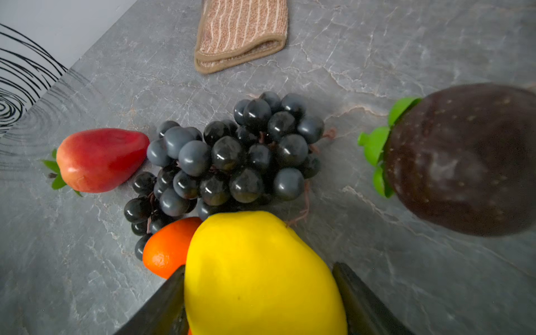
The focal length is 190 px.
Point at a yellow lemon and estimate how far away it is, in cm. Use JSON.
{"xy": [261, 286], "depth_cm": 7.0}
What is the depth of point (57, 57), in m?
0.400
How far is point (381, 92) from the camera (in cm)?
14.2
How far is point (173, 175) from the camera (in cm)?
13.1
